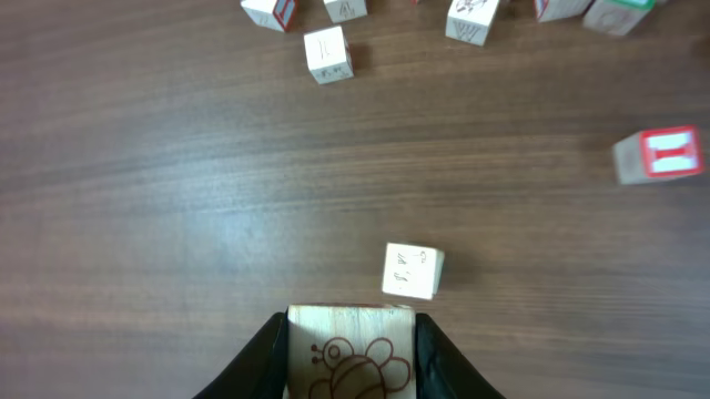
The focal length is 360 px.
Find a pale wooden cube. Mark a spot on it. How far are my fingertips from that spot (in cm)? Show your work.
Where the fingertips would meet: pixel (350, 330), depth ≈ 9.5 cm
Pale wooden cube: pixel (328, 60), depth ≈ 27.9 cm
Forward = object depth − fingertip depth = 27.9 − 9.5 = 18.4 cm
Right of the fingertips ≈ -1.7 cm
Down from the fingertips ≈ -14.2 cm
Distance = √(forward² + right² + down²) = √(18.4² + (-1.7)² + (-14.2)²) = 23.3 cm
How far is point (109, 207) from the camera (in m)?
0.34
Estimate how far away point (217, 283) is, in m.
0.31
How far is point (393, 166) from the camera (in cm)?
28.8
